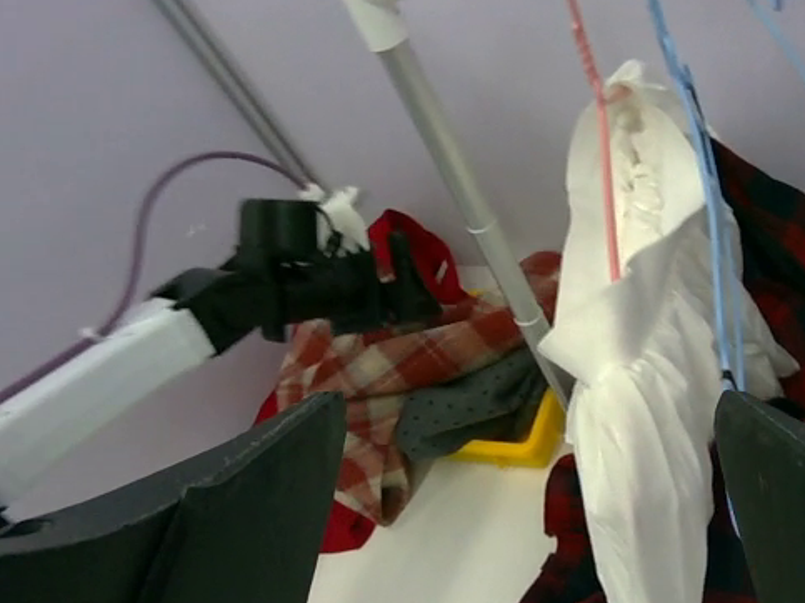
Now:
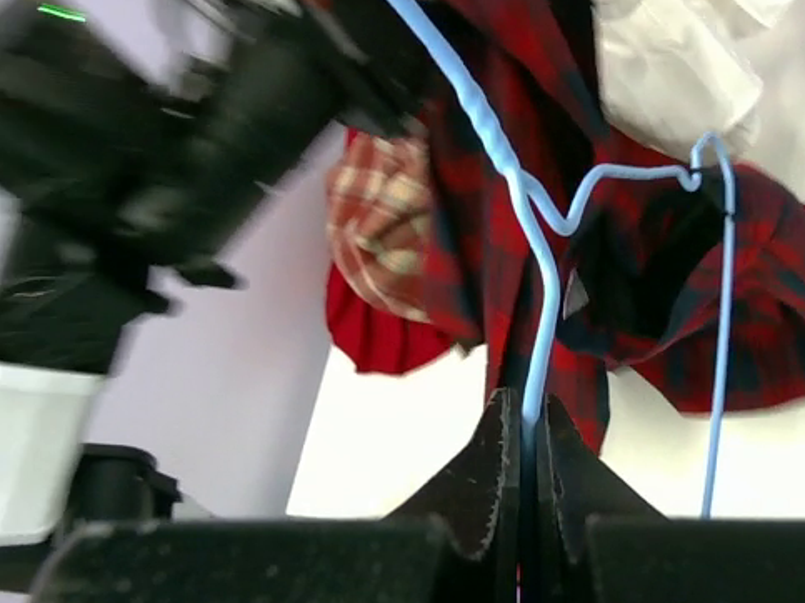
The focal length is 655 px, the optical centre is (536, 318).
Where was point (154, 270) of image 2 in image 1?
moved
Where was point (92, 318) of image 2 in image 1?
moved
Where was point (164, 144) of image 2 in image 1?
moved
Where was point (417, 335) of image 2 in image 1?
[331, 516]
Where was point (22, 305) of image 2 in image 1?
moved
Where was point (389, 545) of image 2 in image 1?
on the gripper
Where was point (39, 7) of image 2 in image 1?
moved
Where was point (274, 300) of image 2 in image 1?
[197, 412]
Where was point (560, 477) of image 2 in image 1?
on the gripper
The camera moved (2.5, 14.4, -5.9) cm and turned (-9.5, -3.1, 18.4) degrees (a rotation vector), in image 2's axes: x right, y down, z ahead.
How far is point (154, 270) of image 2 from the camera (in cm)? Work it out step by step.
Match in image 1: it moved, so can't triangulate
Estimated depth: about 30.2 cm
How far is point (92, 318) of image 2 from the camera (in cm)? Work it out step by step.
Match in image 1: it moved, so can't triangulate
Estimated depth: about 28.9 cm
